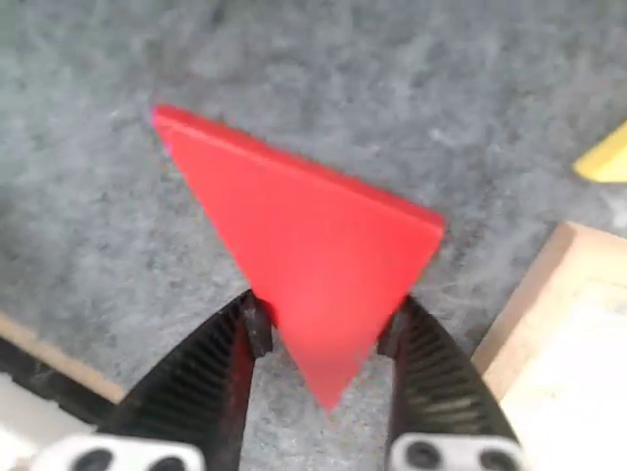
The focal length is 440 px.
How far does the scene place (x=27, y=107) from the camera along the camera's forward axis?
98 mm

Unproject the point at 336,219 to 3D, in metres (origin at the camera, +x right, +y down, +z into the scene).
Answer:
(0.003, -0.004, 0.102)

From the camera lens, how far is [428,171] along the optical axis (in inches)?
4.11

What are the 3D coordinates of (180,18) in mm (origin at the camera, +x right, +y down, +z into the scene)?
(-29, -44, 90)

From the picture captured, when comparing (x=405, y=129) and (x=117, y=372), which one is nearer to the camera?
(x=405, y=129)

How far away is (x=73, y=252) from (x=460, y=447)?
101 millimetres

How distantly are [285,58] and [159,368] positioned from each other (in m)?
0.070

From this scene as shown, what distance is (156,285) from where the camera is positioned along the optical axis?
0.119 metres

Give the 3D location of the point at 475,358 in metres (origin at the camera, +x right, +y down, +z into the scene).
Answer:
(0.044, 0.035, 0.127)

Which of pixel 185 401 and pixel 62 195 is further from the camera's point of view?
pixel 62 195

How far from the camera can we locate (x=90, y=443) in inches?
2.85

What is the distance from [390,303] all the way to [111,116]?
7.9 cm

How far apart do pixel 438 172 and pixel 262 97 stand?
4.4 cm

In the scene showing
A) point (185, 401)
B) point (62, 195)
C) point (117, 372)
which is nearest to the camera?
point (185, 401)

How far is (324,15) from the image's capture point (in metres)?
0.090

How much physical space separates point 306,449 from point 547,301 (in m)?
0.091

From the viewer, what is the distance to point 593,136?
101mm

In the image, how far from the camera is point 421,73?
0.310 feet

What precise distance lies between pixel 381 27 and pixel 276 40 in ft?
0.071

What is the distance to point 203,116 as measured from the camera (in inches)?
3.89

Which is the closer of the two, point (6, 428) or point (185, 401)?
point (185, 401)

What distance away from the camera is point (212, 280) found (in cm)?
11.8

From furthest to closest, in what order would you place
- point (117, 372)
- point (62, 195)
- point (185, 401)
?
1. point (117, 372)
2. point (62, 195)
3. point (185, 401)
